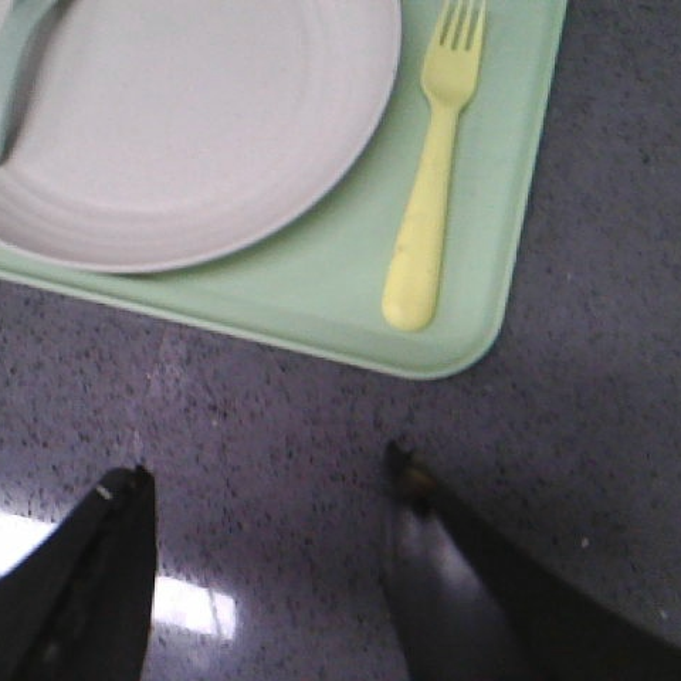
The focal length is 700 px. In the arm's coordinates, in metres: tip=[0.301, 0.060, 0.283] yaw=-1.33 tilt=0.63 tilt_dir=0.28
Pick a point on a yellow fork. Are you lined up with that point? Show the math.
Yellow fork: at (456, 48)
Where the gripper would land if lowered vertically: (280, 518)
Offset right in the image ~ 0.087 m
Offset up in the image ~ 0.207 m
Image right, in the arm's axes = (cos(yaw), sin(yaw)) = (cos(-1.33), sin(-1.33)) = (0.238, -0.971)
Image up, in the arm's axes = (-sin(yaw), cos(yaw)) = (0.971, 0.238)
Move = offset right * image right + offset up * image up = 0.087 * (0.238, -0.971) + 0.207 * (0.971, 0.238) = (0.222, -0.035) m
Goal = tip + move = (0.301, 0.060) + (0.222, -0.035) = (0.523, 0.025) m
Length of the move = sqrt(0.222**2 + (-0.035)**2) = 0.225 m
Lined up (within 0.02 m)? 0.225 >= 0.02, so no
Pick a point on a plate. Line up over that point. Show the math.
Plate: at (187, 126)
Where the gripper would land if lowered vertically: (280, 518)
Offset right in the image ~ -0.036 m
Offset up in the image ~ 0.172 m
Image right, in the arm's axes = (cos(yaw), sin(yaw)) = (cos(-1.33), sin(-1.33)) = (0.238, -0.971)
Image up, in the arm's axes = (-sin(yaw), cos(yaw)) = (0.971, 0.238)
Move = offset right * image right + offset up * image up = -0.036 * (0.238, -0.971) + 0.172 * (0.971, 0.238) = (0.158, 0.076) m
Goal = tip + move = (0.301, 0.060) + (0.158, 0.076) = (0.459, 0.136) m
Length of the move = sqrt(0.158**2 + 0.076**2) = 0.175 m
Lined up before moving (within 0.02 m)? 0.175 >= 0.02, so no
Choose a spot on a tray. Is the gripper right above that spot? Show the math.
Tray: at (301, 291)
Where the gripper would land if lowered vertically: (280, 518)
Offset right in the image ~ 0.012 m
Offset up in the image ~ 0.094 m
Image right, in the arm's axes = (cos(yaw), sin(yaw)) = (cos(-1.33), sin(-1.33)) = (0.238, -0.971)
Image up, in the arm's axes = (-sin(yaw), cos(yaw)) = (0.971, 0.238)
Move = offset right * image right + offset up * image up = 0.012 * (0.238, -0.971) + 0.094 * (0.971, 0.238) = (0.094, 0.011) m
Goal = tip + move = (0.301, 0.060) + (0.094, 0.011) = (0.395, 0.071) m
Length of the move = sqrt(0.094**2 + 0.011**2) = 0.095 m
Lined up (within 0.02 m)? 0.095 >= 0.02, so no
